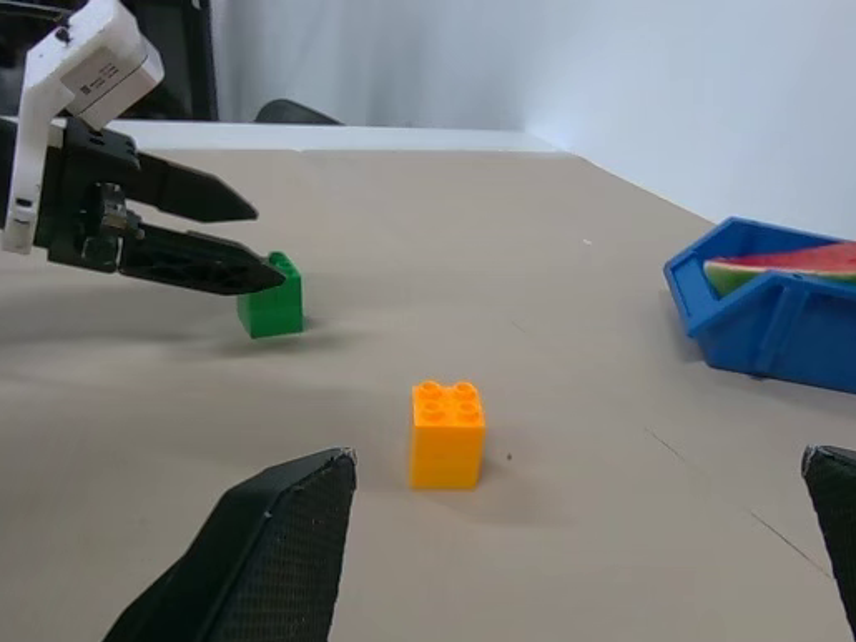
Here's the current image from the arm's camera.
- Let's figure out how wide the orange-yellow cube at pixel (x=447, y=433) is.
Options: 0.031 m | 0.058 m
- 0.031 m
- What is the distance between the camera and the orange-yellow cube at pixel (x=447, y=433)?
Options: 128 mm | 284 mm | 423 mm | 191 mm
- 284 mm
